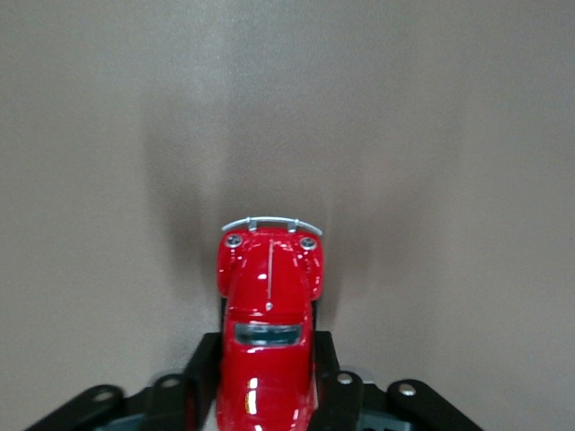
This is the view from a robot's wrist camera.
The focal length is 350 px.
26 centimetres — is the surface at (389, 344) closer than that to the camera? Yep
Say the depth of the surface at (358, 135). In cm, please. 15.1 centimetres.
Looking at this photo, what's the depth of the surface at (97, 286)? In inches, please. Roughly 6.1 inches.
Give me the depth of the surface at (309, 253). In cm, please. Maybe 14.5 centimetres.
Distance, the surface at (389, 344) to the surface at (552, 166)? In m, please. ~0.111 metres
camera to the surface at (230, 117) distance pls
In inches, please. I'd say 5.8 inches.
